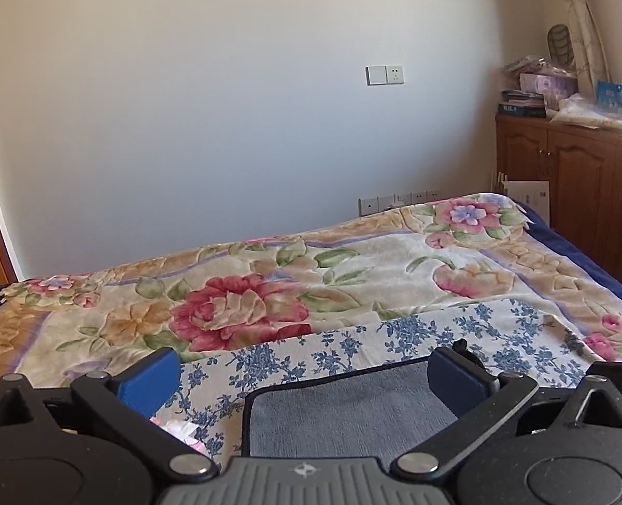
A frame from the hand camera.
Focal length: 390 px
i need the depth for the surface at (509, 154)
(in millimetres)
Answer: 1655 millimetres.
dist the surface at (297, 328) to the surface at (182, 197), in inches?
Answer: 46.6 inches.
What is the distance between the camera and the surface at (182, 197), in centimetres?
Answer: 160.2 centimetres.
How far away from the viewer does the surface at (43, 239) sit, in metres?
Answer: 1.538 metres.
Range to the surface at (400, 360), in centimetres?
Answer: 49.8 centimetres.
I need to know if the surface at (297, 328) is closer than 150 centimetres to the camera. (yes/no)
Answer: Yes.
